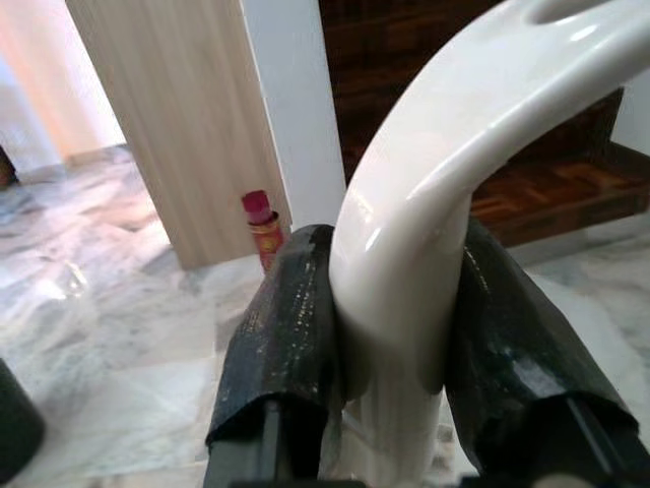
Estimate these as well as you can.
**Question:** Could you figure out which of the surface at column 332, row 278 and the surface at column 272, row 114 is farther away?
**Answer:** My answer is the surface at column 272, row 114.

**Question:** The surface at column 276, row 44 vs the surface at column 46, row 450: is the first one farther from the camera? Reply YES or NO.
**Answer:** NO.

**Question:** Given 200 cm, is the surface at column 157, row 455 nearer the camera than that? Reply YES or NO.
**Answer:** YES.

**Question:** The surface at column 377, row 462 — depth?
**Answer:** Around 8.2 cm.

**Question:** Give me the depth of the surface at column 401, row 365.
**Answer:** Maybe 6.8 cm.

